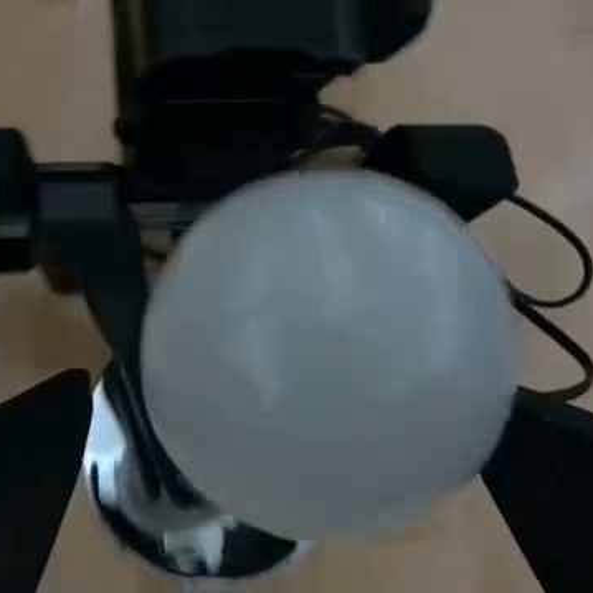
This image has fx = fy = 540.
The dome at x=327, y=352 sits 34 millimetres from the gripper's fingertips.
